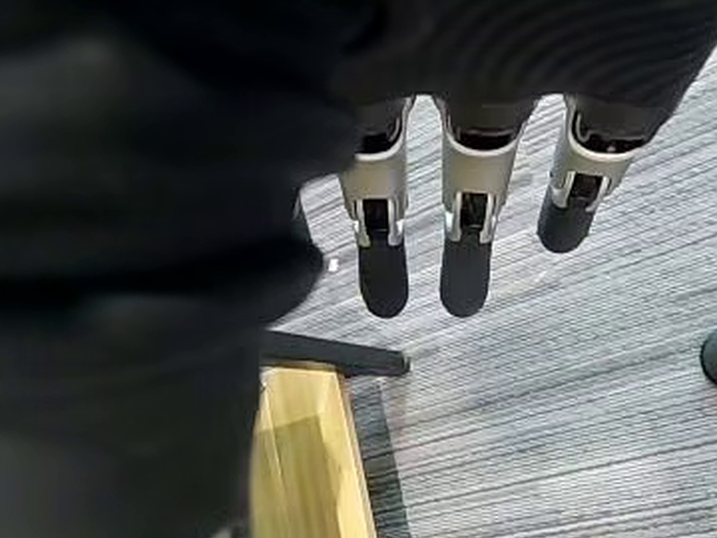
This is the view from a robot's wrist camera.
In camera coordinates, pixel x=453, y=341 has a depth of 62 cm.
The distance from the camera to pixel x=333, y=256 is 72 cm.
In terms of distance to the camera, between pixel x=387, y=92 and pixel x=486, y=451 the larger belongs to pixel x=486, y=451.
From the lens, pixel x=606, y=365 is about 52 cm away.
